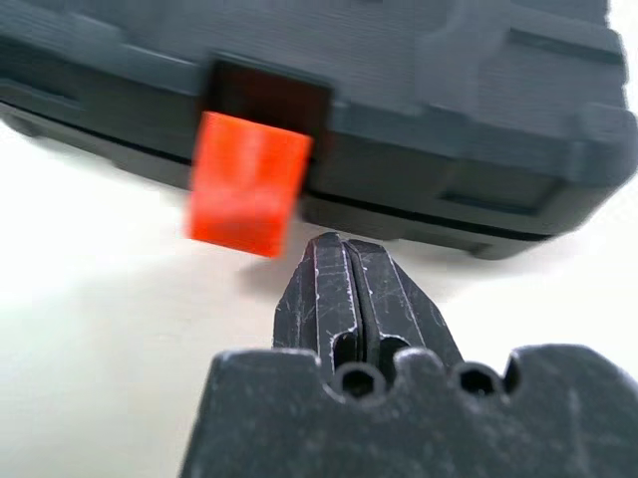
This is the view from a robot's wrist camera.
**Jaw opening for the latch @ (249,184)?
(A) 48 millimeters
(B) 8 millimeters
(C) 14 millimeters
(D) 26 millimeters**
D

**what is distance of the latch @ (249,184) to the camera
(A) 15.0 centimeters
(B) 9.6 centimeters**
B

